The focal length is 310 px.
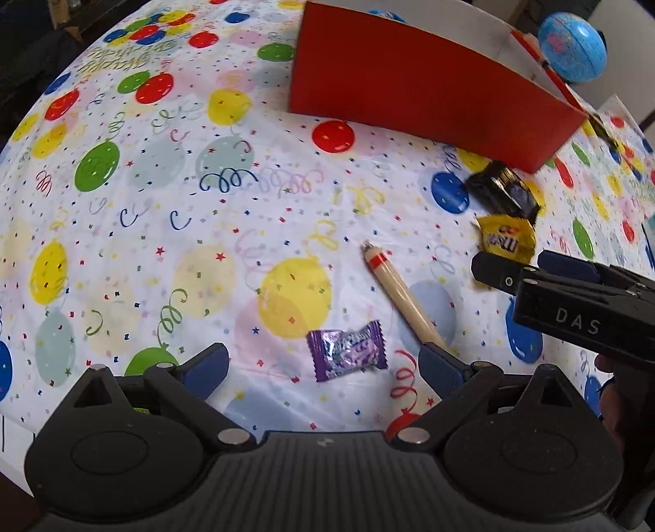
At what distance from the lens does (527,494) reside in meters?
0.035

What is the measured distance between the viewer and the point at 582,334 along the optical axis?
0.104 meters

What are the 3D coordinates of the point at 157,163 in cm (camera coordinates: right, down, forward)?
(-12.7, -8.3, 19.8)

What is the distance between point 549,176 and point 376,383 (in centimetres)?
32.9

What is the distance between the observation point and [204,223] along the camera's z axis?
0.187 meters

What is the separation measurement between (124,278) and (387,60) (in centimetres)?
23.4

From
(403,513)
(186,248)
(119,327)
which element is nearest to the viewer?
(403,513)

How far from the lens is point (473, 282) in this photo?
0.209 m

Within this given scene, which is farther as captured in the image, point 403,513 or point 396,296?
point 396,296

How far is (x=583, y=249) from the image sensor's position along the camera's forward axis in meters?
0.259

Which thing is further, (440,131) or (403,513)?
(440,131)

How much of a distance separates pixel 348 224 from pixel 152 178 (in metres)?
0.148

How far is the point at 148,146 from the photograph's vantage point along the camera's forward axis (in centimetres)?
20.3

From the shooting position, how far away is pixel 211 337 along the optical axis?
16.2cm

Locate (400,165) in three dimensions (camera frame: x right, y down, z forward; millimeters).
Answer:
(63, -90, 239)

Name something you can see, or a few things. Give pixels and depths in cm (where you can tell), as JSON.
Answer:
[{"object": "red band", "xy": [379, 260]}, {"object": "small purple foil-wrapped candy", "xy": [347, 350], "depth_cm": 16.8}, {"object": "bench", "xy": [122, 204], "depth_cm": 18.1}]

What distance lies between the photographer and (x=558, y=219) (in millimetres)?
264

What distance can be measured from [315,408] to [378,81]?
0.761 feet
